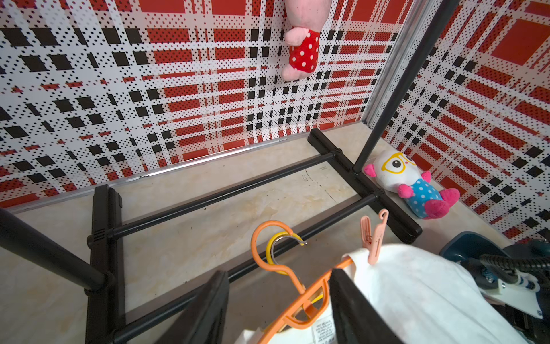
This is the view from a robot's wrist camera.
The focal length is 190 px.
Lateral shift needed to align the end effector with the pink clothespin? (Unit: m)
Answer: right 0.128
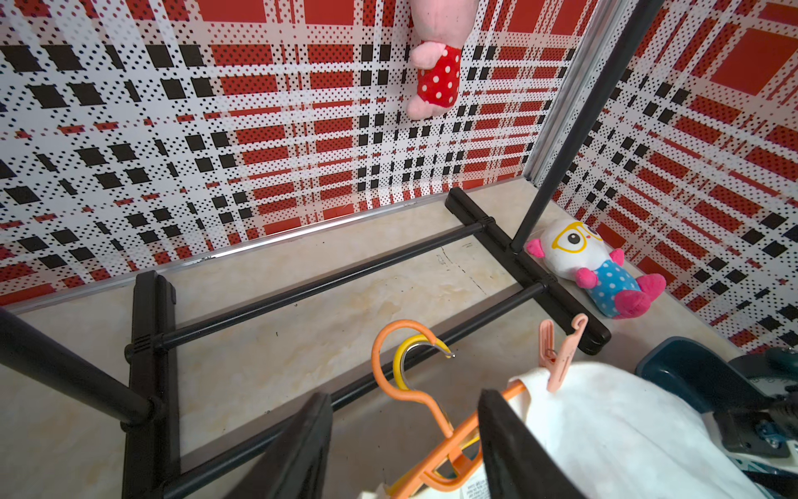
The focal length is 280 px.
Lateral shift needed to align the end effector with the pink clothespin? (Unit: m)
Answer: right 0.133
